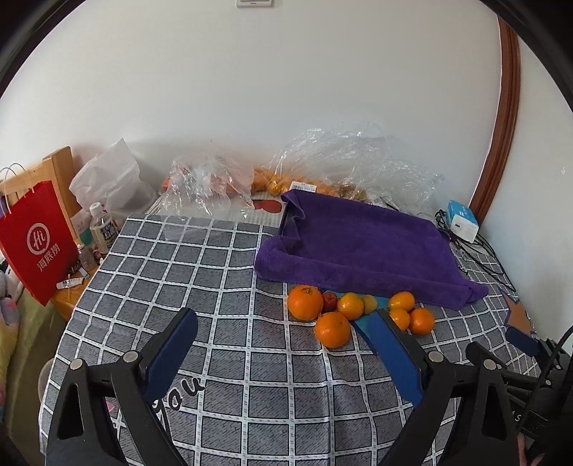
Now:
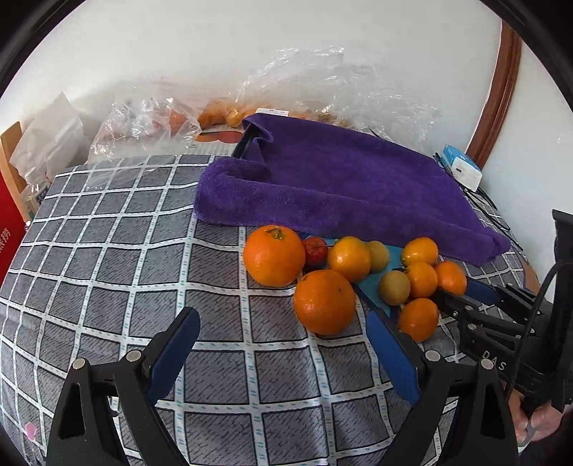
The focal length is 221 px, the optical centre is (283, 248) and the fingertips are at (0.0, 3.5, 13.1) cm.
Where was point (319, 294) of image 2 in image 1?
[329, 324]
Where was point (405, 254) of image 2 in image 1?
[390, 303]
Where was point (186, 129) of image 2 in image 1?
[236, 194]
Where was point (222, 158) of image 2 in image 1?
[272, 235]
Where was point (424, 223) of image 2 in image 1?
[405, 282]
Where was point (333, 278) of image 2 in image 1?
[338, 316]
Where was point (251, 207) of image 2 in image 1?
[291, 271]
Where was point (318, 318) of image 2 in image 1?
[328, 337]
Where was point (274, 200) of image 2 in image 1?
[306, 268]
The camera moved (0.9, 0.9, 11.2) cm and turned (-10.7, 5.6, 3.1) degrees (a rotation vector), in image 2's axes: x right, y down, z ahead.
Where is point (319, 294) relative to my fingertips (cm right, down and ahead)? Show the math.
Same point in image 1: (329, 324)
Lens distortion: too large to triangulate
Depth ≈ 12.1 cm
Right of the camera = (x − centre x) × depth / focal length = (319 − 283) × 12.1 / 221 = 2.0 cm
Down from the camera = (y − centre y) × depth / focal length = (294 − 248) × 12.1 / 221 = 2.5 cm
Offset = (right, down, depth) − fingertips = (2.0, 2.5, 12.1) − (0.0, 3.5, 13.1) = (2.0, -1.0, -1.0) cm
Between the fingers? maybe
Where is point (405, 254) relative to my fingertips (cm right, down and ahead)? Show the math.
Same point in image 1: (390, 303)
Lens distortion: large, but it mostly cancels out here
With the camera's turn undone = (390, 303) rotated by (10.7, -5.6, -3.1) degrees = (364, 254)
Disparity in x = 364 − 405 = -41 px
Pixels from centre = 364 − 283 = 81 px
Depth = (focal length × move right − pixels from centre × move ahead) / disparity = (221 × 0.9 − 81 × 11.2) / (-41) = (198.9 − 907.2) / (-41) = -708.3 / (-41) = 17.3 cm
Right of the camera ≈ 10.7 cm
Down from the camera ≈ 0.5 cm
Offset = (right, down, depth) − fingertips = (10.7, 0.5, 17.3) − (0.0, 3.5, 13.1) = (10.7, -3.0, 4.2) cm
Between the fingers? no
